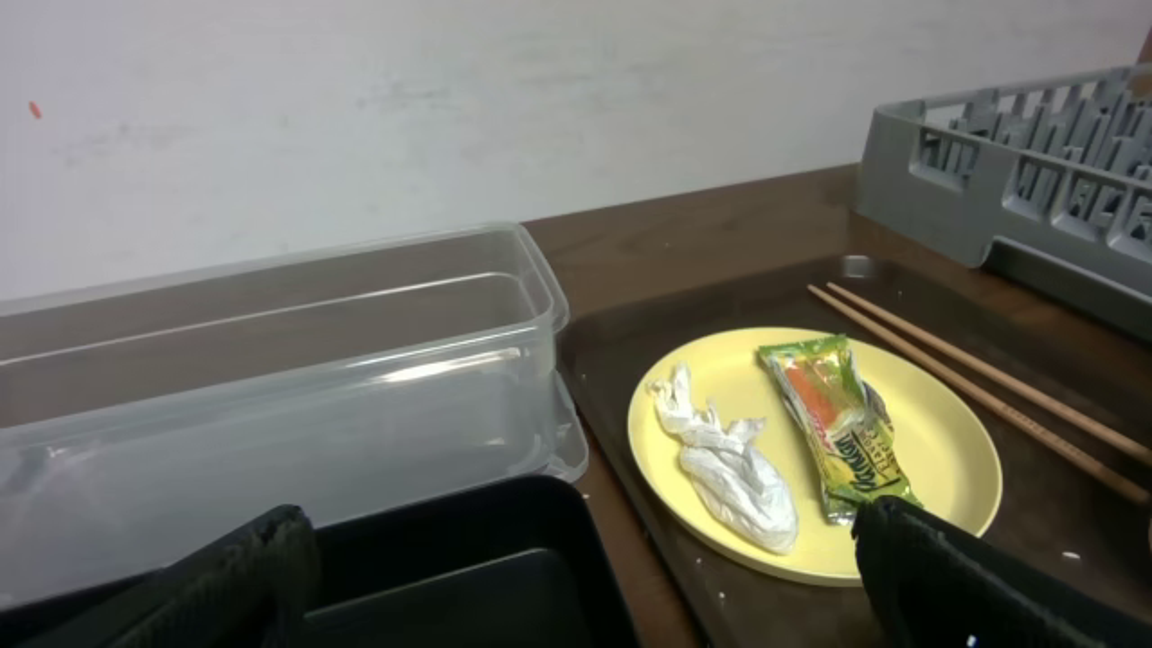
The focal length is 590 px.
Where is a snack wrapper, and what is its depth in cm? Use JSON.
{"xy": [834, 404], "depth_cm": 34.3}
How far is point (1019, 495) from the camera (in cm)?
28.8
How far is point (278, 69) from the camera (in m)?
0.490
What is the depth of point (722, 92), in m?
0.628
